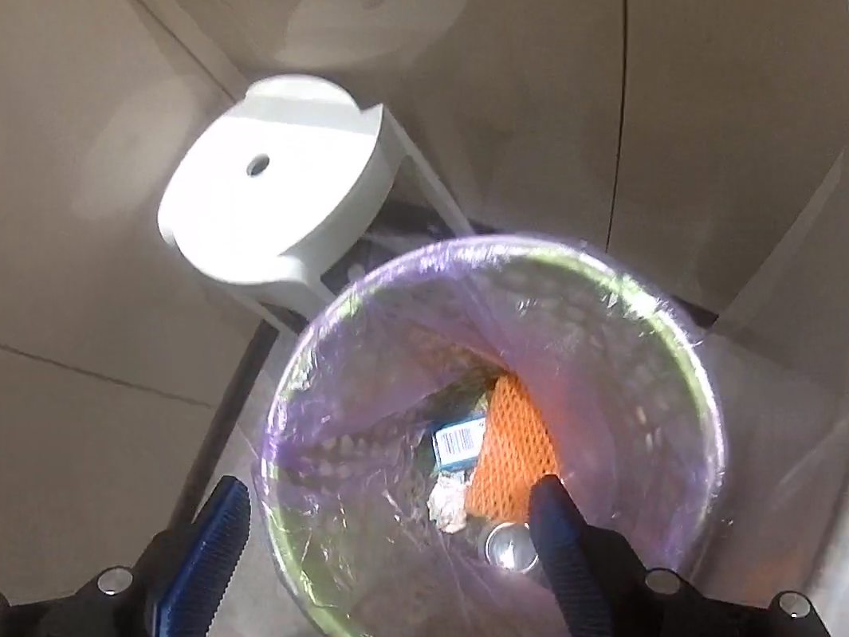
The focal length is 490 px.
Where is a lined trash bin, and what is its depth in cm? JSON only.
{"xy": [670, 329], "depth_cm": 23.2}
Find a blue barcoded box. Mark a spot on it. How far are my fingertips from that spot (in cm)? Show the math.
Where the fingertips would meet: pixel (392, 493), depth ≈ 12.9 cm
Blue barcoded box: pixel (457, 445), depth ≈ 40.4 cm
Ahead = object depth − fingertip depth = 40.4 − 12.9 = 27.5 cm
Right of the fingertips ≈ 5.7 cm
Down from the fingertips ≈ 3.7 cm
Straight-line distance = √(ahead² + right² + down²) = √(27.5² + 5.7² + 3.7²) = 28.3 cm
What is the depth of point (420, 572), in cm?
32.3
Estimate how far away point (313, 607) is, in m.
0.259
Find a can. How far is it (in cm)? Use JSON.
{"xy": [507, 544], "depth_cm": 37.3}
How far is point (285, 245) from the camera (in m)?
0.487
